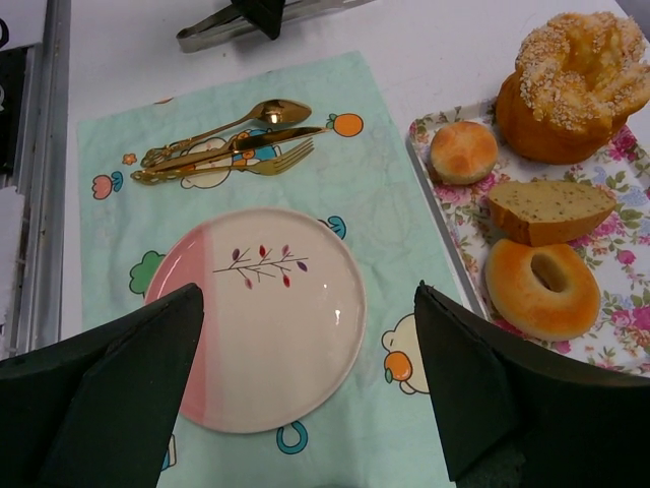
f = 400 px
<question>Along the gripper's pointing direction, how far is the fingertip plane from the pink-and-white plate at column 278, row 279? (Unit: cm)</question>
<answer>Estimated 13.6 cm.</answer>
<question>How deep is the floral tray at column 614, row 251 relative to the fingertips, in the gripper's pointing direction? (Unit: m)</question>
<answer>I'd say 0.149 m.</answer>
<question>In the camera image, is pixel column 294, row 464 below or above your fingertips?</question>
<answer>In the camera image, pixel column 294, row 464 is below the fingertips.</answer>
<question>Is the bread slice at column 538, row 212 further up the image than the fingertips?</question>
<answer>Yes.</answer>
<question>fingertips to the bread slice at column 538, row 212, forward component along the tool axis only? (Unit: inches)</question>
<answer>Estimated 5.9 in.</answer>
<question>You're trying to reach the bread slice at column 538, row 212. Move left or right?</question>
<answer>For the bread slice at column 538, row 212, it's right.</answer>
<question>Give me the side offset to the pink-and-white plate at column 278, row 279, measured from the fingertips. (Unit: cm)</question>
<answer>Looks like 3.9 cm left.</answer>
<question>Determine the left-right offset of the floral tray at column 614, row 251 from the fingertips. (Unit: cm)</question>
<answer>Probably 27.3 cm right.</answer>
